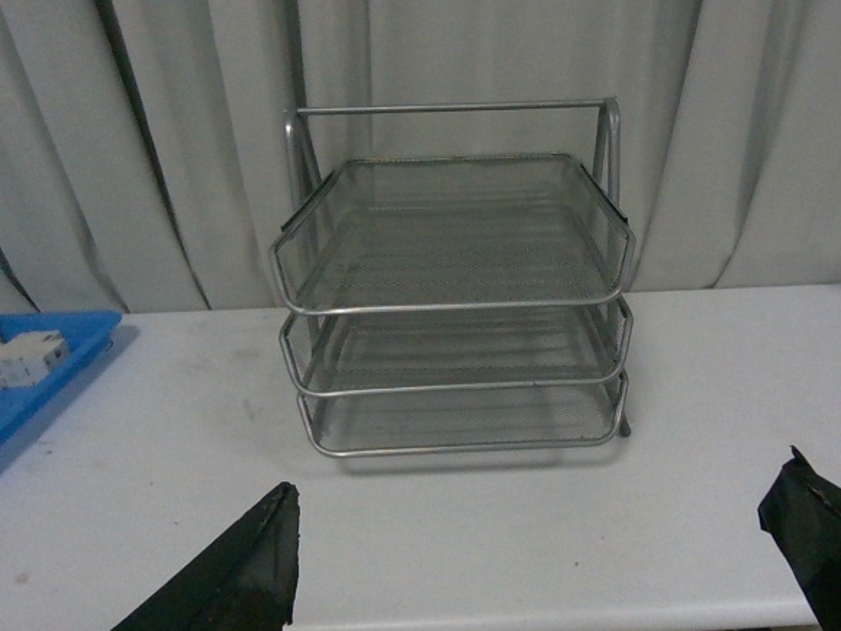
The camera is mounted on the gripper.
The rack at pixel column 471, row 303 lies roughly 12.2 in from the fingertips.
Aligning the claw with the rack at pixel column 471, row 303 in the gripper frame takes 0.2 in left and 4.0 in down.
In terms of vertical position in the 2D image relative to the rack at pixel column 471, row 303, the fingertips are further down.
